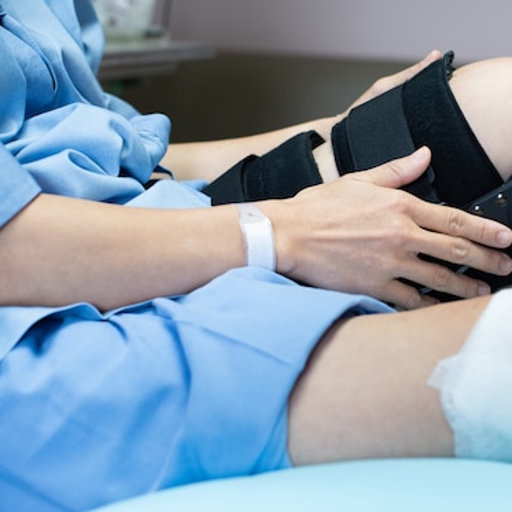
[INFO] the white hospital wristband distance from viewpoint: 116 cm
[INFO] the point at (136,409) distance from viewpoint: 106 cm
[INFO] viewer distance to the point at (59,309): 111 cm
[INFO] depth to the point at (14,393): 107 cm
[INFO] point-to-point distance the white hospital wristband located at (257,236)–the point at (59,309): 16 cm
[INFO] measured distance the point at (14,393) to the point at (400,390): 28 cm
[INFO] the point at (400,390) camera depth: 104 cm
